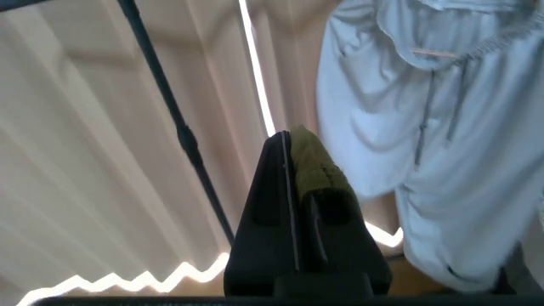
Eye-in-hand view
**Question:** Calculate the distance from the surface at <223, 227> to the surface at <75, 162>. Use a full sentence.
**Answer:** From the surface at <223, 227> to the surface at <75, 162> it is 47.7 centimeters.

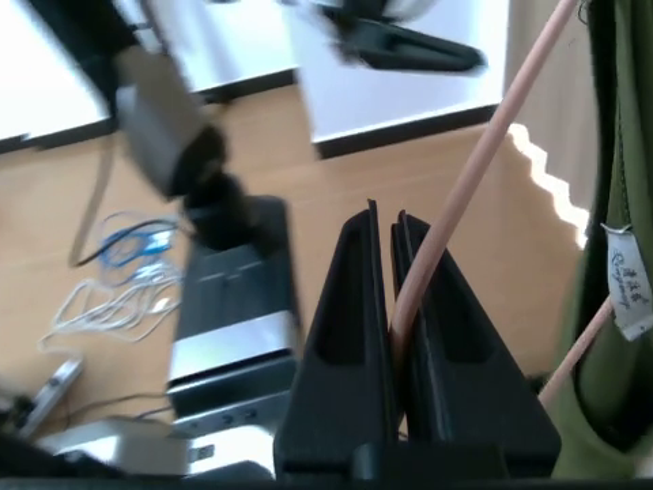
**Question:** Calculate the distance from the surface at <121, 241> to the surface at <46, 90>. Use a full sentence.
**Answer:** From the surface at <121, 241> to the surface at <46, 90> it is 118.8 centimeters.

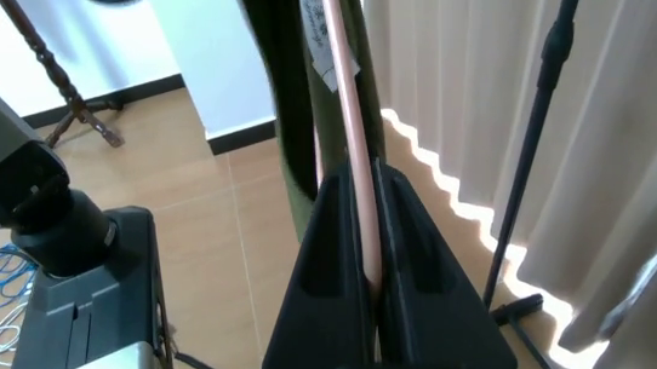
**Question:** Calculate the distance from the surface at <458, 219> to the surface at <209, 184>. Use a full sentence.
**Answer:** From the surface at <458, 219> to the surface at <209, 184> it is 104.1 centimeters.

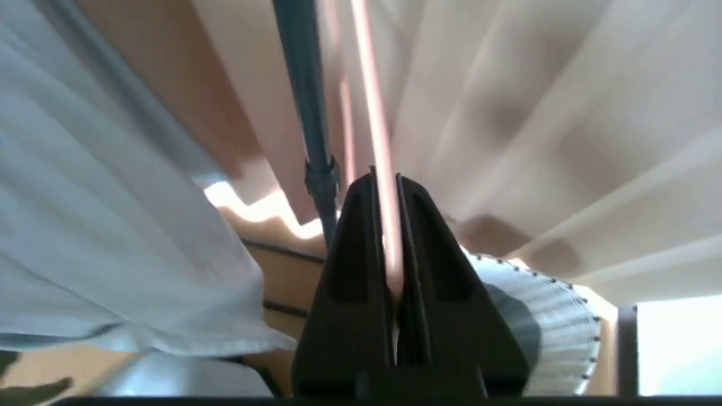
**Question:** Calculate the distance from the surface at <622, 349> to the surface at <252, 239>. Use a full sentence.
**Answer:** From the surface at <622, 349> to the surface at <252, 239> it is 109.5 centimeters.

